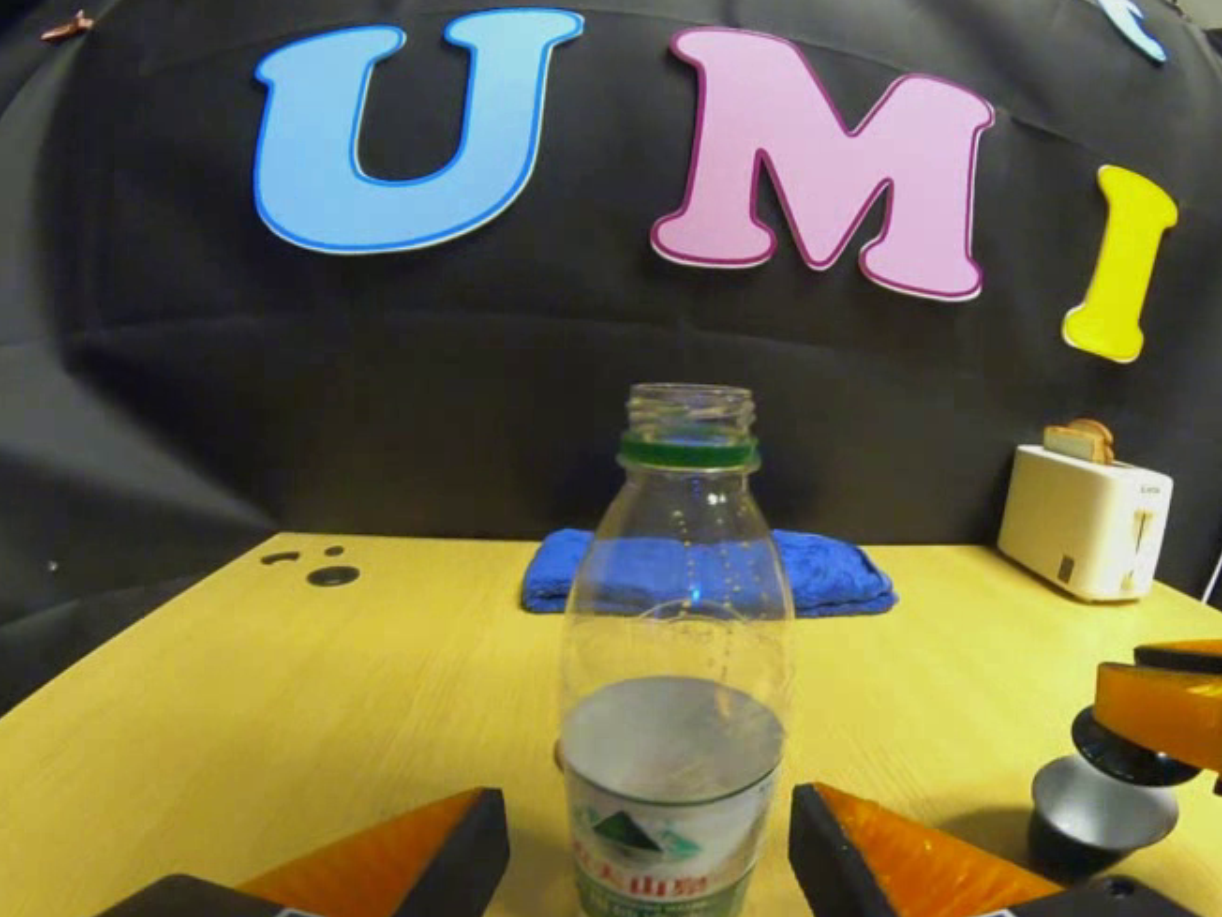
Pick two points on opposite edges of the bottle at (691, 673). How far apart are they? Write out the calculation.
Real span ≈ 5.6 cm
Edges: (561, 670), (790, 677)
Span in the image = √((790 − 561)² + (677 − 670)²) = 229 px
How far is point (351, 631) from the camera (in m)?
0.422
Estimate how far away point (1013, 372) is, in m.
0.591
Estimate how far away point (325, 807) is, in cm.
24.2
